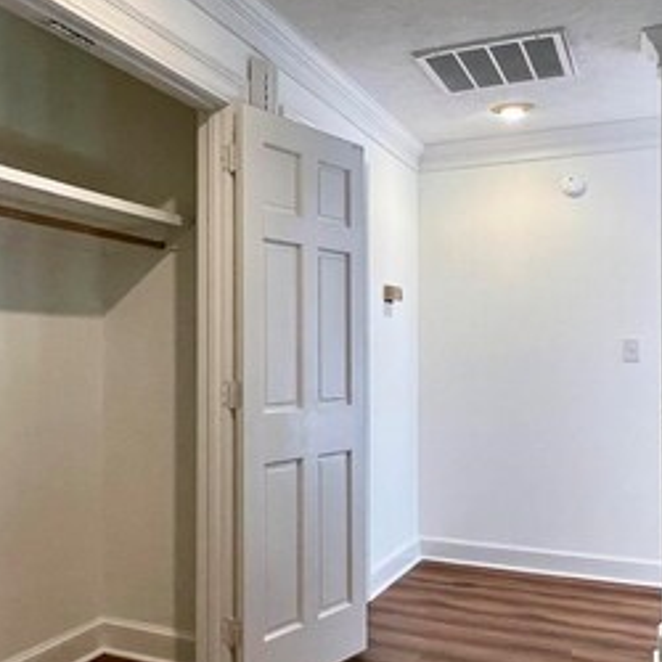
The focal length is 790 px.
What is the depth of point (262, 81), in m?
2.863
